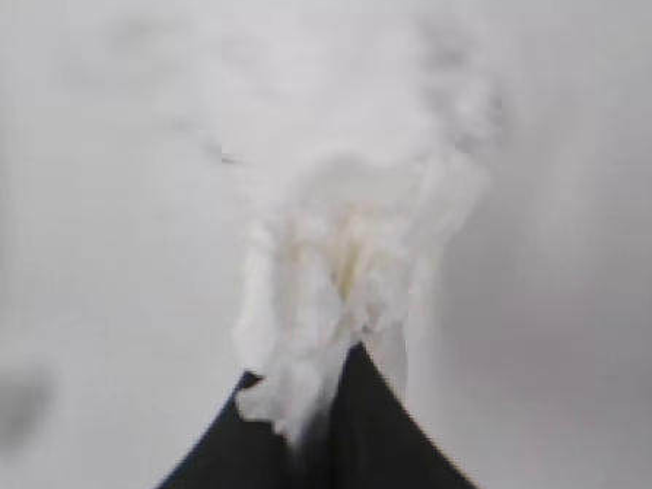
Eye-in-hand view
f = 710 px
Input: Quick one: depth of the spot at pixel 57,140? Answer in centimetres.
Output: Looks like 24.5 centimetres.
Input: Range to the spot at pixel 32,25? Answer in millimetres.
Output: About 237 millimetres.
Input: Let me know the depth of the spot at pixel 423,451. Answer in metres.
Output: About 0.083 metres.
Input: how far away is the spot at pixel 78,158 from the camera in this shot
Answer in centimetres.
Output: That's 24.5 centimetres.
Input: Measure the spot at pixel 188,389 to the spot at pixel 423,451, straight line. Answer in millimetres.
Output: My estimate is 185 millimetres.
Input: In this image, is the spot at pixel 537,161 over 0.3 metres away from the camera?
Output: no
